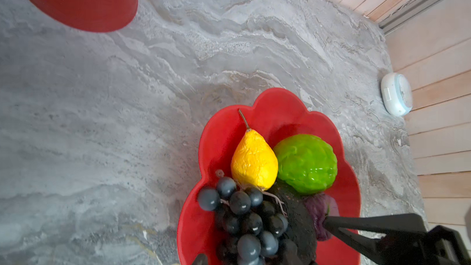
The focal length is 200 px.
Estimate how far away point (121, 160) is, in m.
0.18
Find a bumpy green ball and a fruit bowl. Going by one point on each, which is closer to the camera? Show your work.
Bumpy green ball: pixel (307, 161), depth ≈ 21.1 cm
Fruit bowl: pixel (278, 116), depth ≈ 24.4 cm
Compare the depths: 21.1 < 24.4
Closer: bumpy green ball
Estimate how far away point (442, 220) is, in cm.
57.5
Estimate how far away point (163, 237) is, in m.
0.19
